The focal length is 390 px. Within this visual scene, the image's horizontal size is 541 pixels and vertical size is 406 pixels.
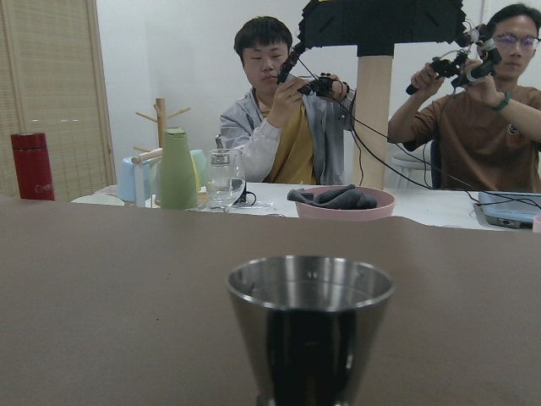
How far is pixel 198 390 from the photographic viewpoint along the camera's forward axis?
0.27 meters

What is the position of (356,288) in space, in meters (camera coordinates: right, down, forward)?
(0.036, 0.035, 0.164)

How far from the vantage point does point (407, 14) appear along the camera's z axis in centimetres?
102.9

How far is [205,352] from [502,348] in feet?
0.75

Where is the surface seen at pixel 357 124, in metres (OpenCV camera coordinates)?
(0.249, -0.233, 1.138)

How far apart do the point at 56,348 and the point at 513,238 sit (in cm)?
53.6

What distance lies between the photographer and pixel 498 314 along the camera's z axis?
34.5 centimetres

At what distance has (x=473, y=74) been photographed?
3.462 feet

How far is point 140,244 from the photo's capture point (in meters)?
0.53

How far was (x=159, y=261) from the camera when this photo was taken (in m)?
0.47

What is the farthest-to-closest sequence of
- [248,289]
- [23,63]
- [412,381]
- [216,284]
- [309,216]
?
[23,63] > [309,216] > [216,284] > [412,381] > [248,289]

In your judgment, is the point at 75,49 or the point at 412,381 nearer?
the point at 412,381

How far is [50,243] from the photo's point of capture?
535 mm

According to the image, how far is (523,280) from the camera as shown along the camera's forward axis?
0.40 meters

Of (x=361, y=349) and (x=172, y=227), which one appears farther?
(x=172, y=227)

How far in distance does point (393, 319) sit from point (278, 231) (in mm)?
248

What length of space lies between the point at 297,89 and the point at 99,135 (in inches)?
45.83

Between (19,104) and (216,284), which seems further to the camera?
(19,104)

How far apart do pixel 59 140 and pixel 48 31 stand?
1.431 feet

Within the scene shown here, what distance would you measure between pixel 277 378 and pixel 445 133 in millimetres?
1519

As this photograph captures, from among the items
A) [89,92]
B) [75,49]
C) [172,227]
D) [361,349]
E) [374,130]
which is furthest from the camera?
[89,92]

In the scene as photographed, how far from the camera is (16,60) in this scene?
1.45 meters

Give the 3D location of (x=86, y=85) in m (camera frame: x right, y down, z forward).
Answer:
(-0.845, -0.547, 1.799)
